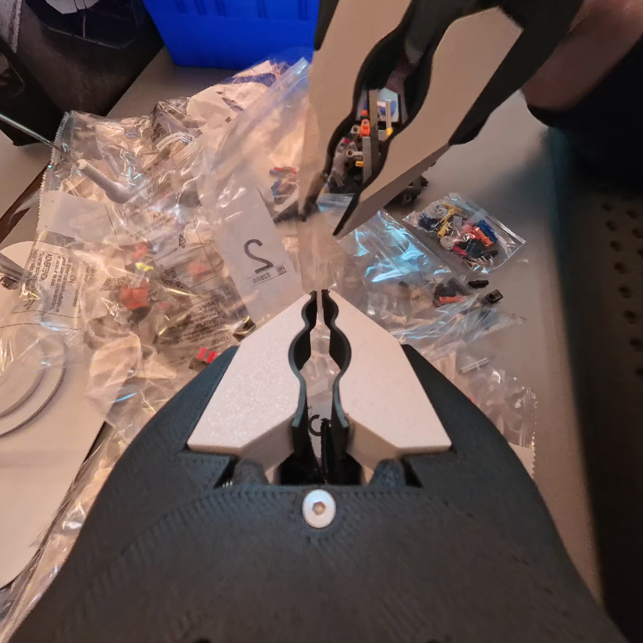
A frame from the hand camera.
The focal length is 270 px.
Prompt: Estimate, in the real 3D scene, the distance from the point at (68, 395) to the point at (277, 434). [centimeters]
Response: 21.4cm

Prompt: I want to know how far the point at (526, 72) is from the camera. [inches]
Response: 4.1in

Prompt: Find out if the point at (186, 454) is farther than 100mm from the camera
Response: no

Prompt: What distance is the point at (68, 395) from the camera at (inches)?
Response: 7.6in

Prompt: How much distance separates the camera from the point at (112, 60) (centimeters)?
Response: 31.9cm

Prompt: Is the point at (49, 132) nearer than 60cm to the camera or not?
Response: yes

